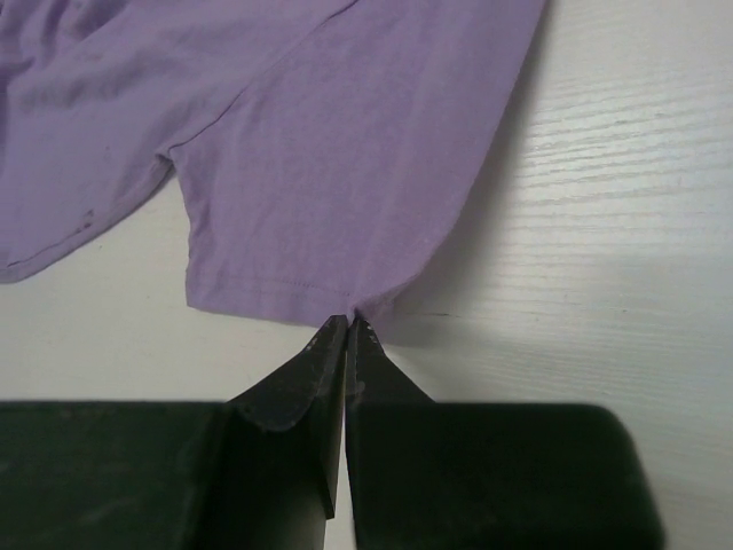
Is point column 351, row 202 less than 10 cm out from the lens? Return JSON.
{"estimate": false}

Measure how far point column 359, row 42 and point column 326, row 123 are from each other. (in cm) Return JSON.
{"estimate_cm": 4.0}

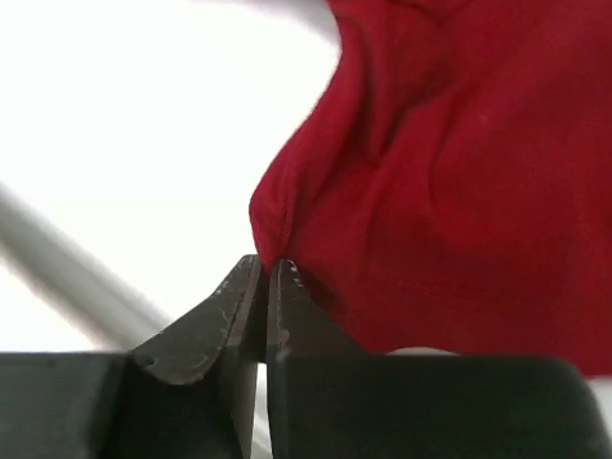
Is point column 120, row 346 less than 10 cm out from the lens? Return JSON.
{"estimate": false}

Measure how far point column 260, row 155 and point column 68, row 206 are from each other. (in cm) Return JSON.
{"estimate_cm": 10.8}

